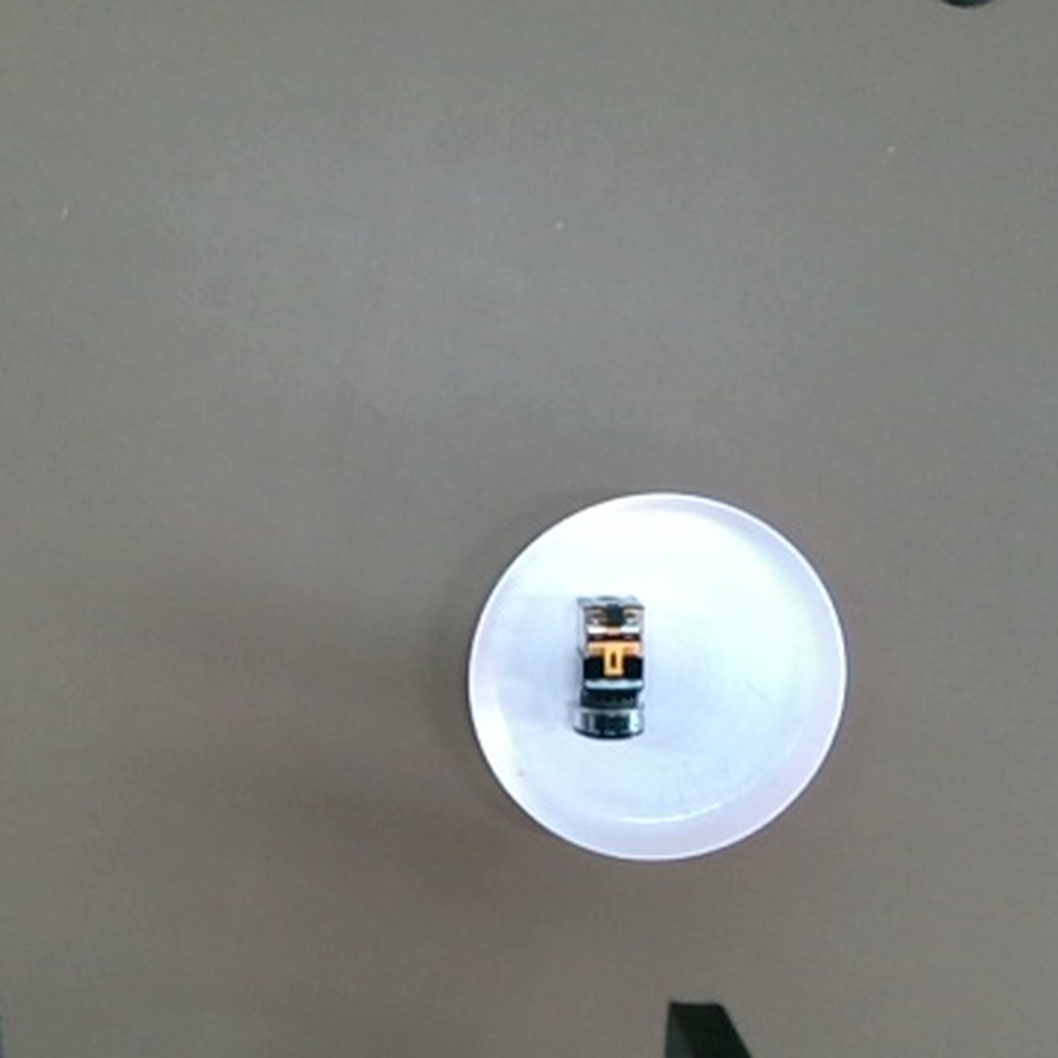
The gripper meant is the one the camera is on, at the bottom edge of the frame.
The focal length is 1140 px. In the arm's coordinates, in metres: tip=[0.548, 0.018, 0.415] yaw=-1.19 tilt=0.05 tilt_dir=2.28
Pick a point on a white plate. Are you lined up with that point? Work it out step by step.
White plate: at (745, 655)
Where the gripper would land: (424, 626)
Error right in the picture ≈ 0.162 m
Error up in the picture ≈ -0.016 m
Picture right, in the arm's axes = (cos(yaw), sin(yaw)) = (cos(-1.19), sin(-1.19)) = (0.372, -0.928)
Picture up, in the arm's axes = (-sin(yaw), cos(yaw)) = (0.928, 0.372)
Move = error right · picture right + error up · picture up = 0.162 · (0.372, -0.928) + (-0.016) · (0.928, 0.372) = (0.045, -0.156) m
New position = tip + move = (0.548, 0.018) + (0.045, -0.156) = (0.593, -0.138) m
Distance to move = √(0.045² + (-0.156)²) = 0.162 m
Lined up (within 0.02 m)? 0.162 ≥ 0.02, so no
